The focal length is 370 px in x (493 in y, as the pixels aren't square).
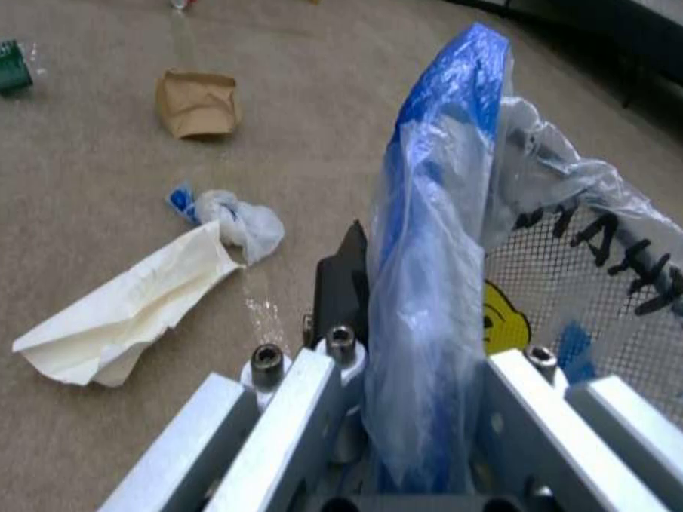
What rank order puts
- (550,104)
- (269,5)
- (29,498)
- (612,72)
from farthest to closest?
1. (612,72)
2. (550,104)
3. (269,5)
4. (29,498)

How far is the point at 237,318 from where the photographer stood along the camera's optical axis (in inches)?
20.20

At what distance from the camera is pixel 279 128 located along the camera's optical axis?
845mm

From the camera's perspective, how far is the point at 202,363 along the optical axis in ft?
1.511

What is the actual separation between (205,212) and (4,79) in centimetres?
42.0

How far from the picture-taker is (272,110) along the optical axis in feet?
2.894

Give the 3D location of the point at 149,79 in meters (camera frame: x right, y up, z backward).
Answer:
(-0.431, 0.299, -0.821)

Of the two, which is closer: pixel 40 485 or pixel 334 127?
pixel 40 485

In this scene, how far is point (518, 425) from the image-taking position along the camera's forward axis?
0.253 ft

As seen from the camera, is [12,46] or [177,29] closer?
[12,46]

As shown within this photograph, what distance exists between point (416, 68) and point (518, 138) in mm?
1305

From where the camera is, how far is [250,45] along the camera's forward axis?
1.075 m

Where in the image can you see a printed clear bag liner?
[434, 285]

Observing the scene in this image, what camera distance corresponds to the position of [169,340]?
467mm

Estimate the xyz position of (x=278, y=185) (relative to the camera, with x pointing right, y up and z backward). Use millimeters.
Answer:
(-121, 103, -717)

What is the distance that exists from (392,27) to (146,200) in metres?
1.314

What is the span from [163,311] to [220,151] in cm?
35.3

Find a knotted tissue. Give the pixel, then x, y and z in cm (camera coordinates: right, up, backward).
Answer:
[232, 219], at (-16.7, 4.3, -56.7)

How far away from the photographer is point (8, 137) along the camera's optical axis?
599 mm
